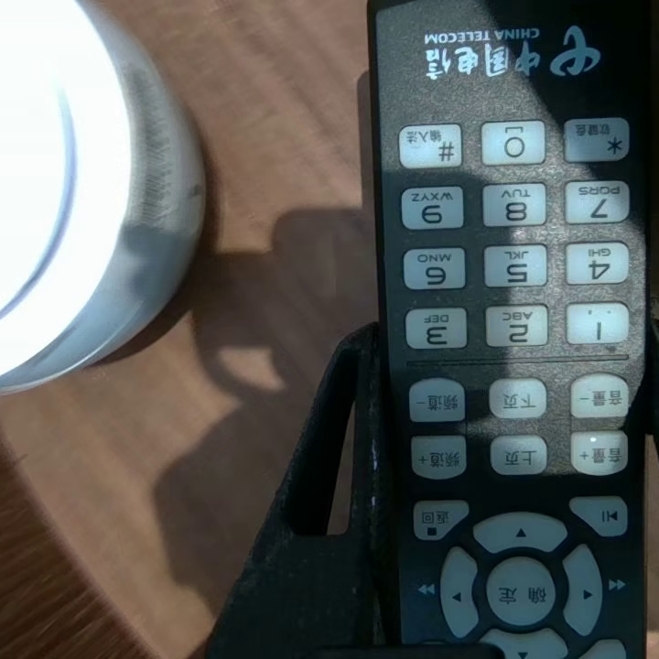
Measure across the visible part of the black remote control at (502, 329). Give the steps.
Actual size ~ 4.5 cm
Edge pixels: (383, 329), (648, 329)
Apparent size = 648 - 383 = 265 px
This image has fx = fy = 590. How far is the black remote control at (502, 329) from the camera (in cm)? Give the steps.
Distance from the camera = focal length * actual size / apparent size = 590 * 4.5 / 265 = 10.0 cm
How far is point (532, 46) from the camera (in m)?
0.095
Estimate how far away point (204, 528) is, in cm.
16.7
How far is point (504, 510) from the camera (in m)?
0.104
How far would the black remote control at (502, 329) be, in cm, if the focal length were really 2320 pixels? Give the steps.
Distance from the camera = focal length * actual size / apparent size = 2320 * 4.5 / 265 = 39.4 cm
